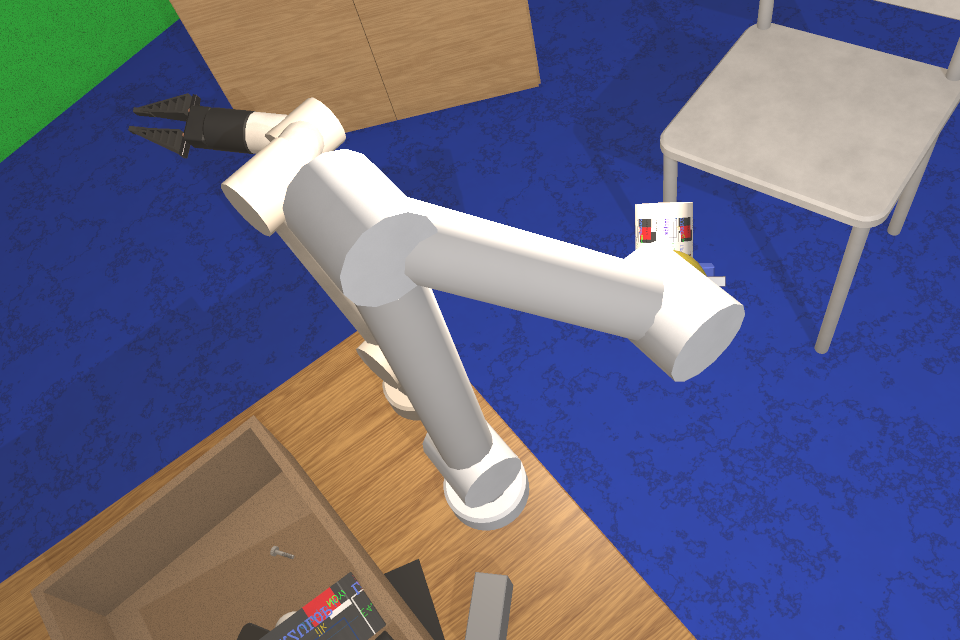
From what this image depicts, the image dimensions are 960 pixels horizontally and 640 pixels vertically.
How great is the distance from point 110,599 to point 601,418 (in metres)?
1.07

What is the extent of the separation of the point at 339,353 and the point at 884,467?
1130 millimetres

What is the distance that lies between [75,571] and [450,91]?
70.71 inches

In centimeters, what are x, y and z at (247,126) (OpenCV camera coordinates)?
(-29.5, -24.6, 98.3)

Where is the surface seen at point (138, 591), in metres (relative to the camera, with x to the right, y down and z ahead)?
(-0.420, 0.334, 0.953)

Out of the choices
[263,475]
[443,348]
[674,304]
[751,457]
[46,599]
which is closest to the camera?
[674,304]

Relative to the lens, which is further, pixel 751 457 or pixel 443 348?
pixel 751 457

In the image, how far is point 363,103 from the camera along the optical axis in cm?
232.8

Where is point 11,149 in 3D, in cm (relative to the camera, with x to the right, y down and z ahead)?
(-162.7, -59.2, 268.7)

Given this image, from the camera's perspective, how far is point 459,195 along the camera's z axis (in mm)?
2175

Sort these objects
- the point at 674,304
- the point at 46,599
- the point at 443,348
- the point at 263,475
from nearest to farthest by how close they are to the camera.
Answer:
the point at 674,304
the point at 443,348
the point at 46,599
the point at 263,475

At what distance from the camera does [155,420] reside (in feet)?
6.41

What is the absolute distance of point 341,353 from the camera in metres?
1.09

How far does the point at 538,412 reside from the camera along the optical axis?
5.771 feet

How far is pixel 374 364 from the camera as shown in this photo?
922 mm

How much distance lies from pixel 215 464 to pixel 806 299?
139.4 cm

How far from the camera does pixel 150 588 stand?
95.2 centimetres

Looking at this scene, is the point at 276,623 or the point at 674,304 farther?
the point at 276,623

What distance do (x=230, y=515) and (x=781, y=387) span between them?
3.933ft

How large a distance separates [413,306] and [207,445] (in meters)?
0.60

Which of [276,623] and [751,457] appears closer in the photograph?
[276,623]

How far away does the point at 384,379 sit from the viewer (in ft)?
3.11

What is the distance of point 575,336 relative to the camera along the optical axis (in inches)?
72.83
